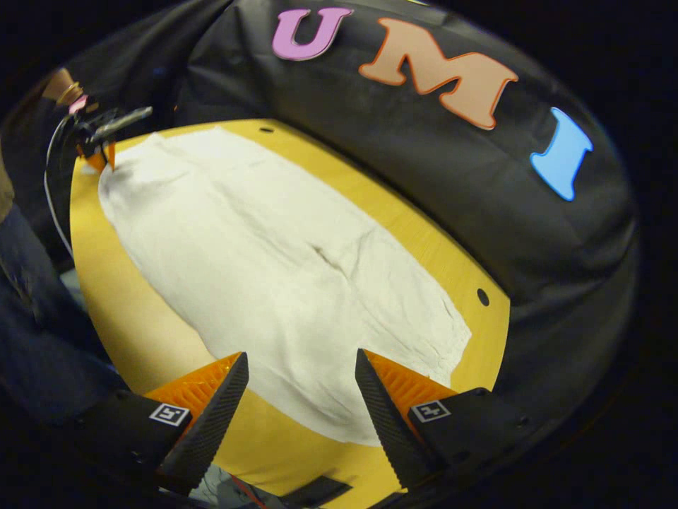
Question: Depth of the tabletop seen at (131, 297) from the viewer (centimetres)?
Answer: About 17.4 centimetres from the camera.

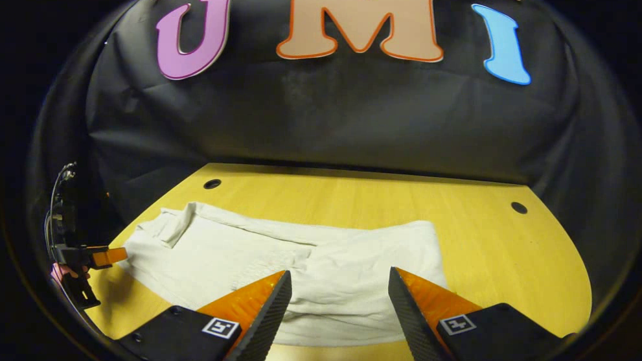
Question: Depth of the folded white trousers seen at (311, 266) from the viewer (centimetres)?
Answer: About 25.2 centimetres from the camera.

